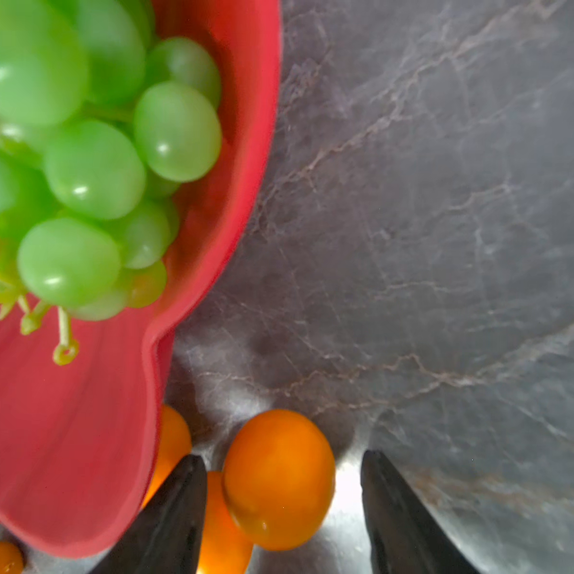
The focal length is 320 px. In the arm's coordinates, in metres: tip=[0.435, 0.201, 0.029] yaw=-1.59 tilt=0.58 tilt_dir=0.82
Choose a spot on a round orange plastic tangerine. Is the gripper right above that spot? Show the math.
Round orange plastic tangerine: pixel (280, 467)
Going straight down, the gripper lands at: (278, 469)
Error right in the image ≈ 0.004 m
Error up in the image ≈ 0.006 m
Image right, in the arm's axes = (cos(yaw), sin(yaw)) = (cos(-1.59), sin(-1.59)) = (-0.019, -1.000)
Image up, in the arm's axes = (-sin(yaw), cos(yaw)) = (1.000, -0.019)
Move = error right * image right + error up * image up = 0.004 * (-0.019, -1.000) + 0.006 * (1.000, -0.019) = (0.006, -0.004) m
Goal = tip + move = (0.435, 0.201) + (0.006, -0.004) = (0.441, 0.197) m
Distance to move = sqrt(0.006^2 + (-0.004)^2) = 0.007 m
Lined up (within 0.02 m)? 0.007 < 0.02, so yes
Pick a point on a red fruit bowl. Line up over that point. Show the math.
Red fruit bowl: pixel (19, 441)
Going straight down, the gripper lands at: (278, 469)
Error right in the image ≈ -0.099 m
Error up in the image ≈ -0.007 m, after correcting for the viewing angle (in raw pixels, the point is above the landing spot)
Image right, in the arm's axes = (cos(yaw), sin(yaw)) = (cos(-1.59), sin(-1.59)) = (-0.019, -1.000)
Image up, in the arm's axes = (-sin(yaw), cos(yaw)) = (1.000, -0.019)
Move = error right * image right + error up * image up = -0.099 * (-0.019, -1.000) + (-0.007) * (1.000, -0.019) = (-0.005, 0.099) m
Goal = tip + move = (0.435, 0.201) + (-0.005, 0.099) = (0.430, 0.300) m
Distance to move = sqrt((-0.005)^2 + 0.099^2) = 0.099 m
Lined up already (within 0.02 m)? 0.099 >= 0.02, so no
